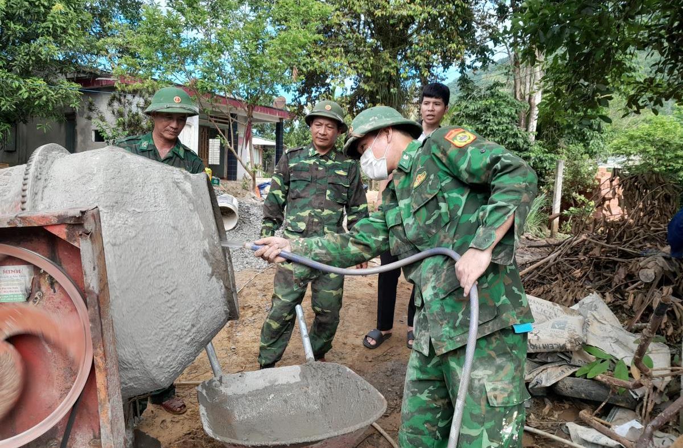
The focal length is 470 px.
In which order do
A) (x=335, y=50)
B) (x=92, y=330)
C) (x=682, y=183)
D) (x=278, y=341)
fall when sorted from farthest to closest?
1. (x=335, y=50)
2. (x=682, y=183)
3. (x=278, y=341)
4. (x=92, y=330)

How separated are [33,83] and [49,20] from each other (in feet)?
4.43

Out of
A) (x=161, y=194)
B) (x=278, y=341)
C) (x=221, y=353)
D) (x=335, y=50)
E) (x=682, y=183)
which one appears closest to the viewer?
(x=161, y=194)

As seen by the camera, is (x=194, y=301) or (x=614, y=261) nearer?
(x=194, y=301)

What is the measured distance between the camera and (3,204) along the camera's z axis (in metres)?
1.54

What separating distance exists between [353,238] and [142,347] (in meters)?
0.99

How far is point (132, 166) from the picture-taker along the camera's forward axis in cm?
172

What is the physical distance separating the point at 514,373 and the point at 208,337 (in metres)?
1.20

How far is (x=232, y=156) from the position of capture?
17500 mm

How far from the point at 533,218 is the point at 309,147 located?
8566 millimetres

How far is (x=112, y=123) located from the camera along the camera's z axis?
39.8ft

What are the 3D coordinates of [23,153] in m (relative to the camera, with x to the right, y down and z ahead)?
(-8.65, -1.93, 12.91)

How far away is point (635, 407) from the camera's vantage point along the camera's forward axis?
285 cm

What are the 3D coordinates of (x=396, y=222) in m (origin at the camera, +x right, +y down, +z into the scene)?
(0.24, -0.01, 2.03)

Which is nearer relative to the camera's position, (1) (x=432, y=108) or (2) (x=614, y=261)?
(1) (x=432, y=108)

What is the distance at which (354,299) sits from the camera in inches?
219

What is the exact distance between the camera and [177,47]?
9.77 meters

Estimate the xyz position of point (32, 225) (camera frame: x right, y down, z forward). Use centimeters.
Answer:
(-86, 0, 132)

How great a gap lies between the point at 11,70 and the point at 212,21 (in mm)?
4330

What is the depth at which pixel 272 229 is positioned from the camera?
3494 mm

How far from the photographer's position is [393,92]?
520 inches

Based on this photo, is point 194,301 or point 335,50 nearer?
point 194,301

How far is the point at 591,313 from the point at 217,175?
15.7 meters
